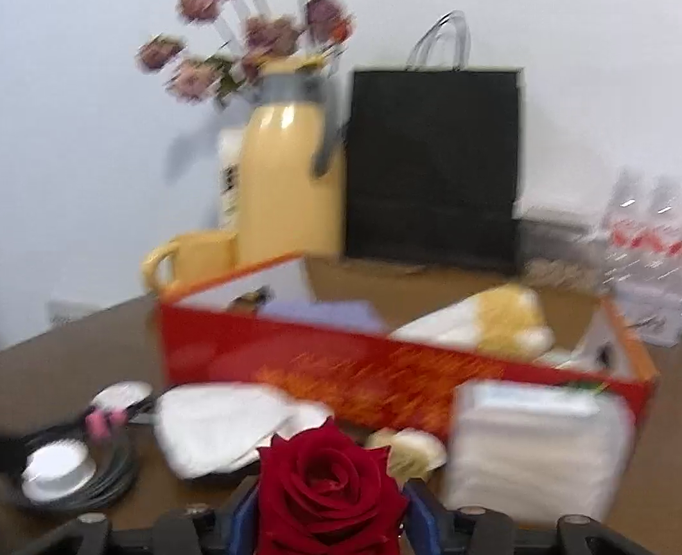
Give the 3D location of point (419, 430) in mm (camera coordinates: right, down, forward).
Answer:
(46, 89, 268)

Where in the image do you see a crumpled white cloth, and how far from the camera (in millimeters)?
(232, 426), 250 millimeters

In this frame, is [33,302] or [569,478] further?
[33,302]

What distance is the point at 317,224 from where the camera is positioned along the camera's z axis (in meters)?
0.59

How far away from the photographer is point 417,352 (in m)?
0.26

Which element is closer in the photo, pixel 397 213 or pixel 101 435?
pixel 101 435

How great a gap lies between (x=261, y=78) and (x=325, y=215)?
8.19 inches

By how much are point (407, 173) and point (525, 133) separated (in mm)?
206

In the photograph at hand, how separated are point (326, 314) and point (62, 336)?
300 millimetres

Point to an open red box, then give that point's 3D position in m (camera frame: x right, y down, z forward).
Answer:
(399, 372), at (0.033, 0.053, 0.264)

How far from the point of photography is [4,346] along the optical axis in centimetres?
140.7

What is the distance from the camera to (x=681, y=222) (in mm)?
570

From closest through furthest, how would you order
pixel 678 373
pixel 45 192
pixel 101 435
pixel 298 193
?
pixel 101 435 → pixel 678 373 → pixel 298 193 → pixel 45 192

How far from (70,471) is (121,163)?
3.155ft

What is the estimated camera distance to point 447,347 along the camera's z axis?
250mm

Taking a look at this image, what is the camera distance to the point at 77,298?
45.72 inches

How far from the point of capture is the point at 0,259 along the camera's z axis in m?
1.32

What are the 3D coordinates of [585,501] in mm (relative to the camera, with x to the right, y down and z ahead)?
(119, 101, 187)

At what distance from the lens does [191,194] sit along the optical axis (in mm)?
944

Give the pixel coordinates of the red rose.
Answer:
(328, 503)

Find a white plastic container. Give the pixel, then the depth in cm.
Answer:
(537, 449), 19.6 cm
